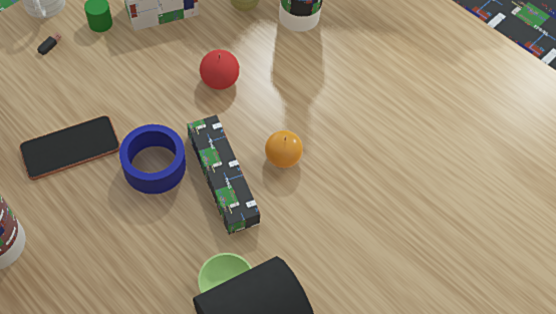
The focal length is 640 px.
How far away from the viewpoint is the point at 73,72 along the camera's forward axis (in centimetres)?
111.0

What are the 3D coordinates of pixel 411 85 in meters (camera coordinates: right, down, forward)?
(0.235, -0.125, 1.147)

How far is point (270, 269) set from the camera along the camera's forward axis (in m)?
0.566

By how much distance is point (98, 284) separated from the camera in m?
0.926

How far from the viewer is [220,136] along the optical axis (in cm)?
102.2

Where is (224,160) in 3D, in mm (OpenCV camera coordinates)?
(-84, 5, 1002)

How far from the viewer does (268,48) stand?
116.7 centimetres

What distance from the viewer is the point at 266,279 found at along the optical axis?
1.830ft

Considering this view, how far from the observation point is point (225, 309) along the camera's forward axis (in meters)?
0.539

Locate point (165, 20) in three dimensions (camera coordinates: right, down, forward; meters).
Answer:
(-0.208, -0.251, 1.173)

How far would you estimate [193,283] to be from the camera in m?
0.938

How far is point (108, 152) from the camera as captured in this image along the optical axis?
1.028m
